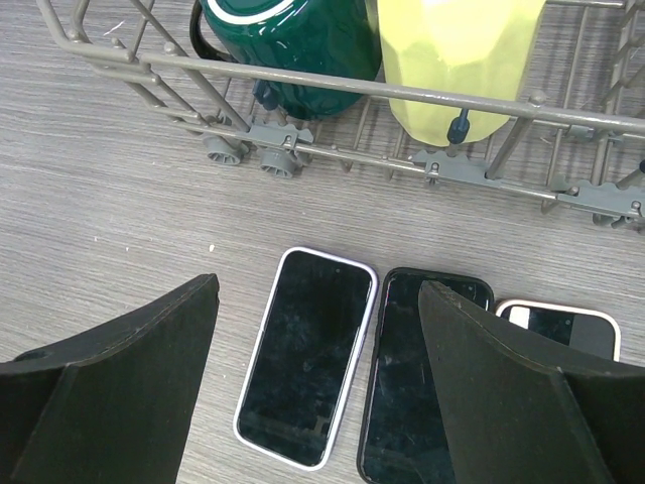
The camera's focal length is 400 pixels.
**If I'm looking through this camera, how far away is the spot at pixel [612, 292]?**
about 10.2 inches

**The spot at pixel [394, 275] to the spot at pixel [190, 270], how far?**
about 6.5 inches

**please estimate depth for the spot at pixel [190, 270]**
about 12.8 inches

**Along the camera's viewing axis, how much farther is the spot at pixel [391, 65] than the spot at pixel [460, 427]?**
about 3.9 inches

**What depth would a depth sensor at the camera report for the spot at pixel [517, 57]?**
about 7.3 inches

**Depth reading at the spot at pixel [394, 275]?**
about 11.0 inches

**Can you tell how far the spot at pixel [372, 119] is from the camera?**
about 12.1 inches

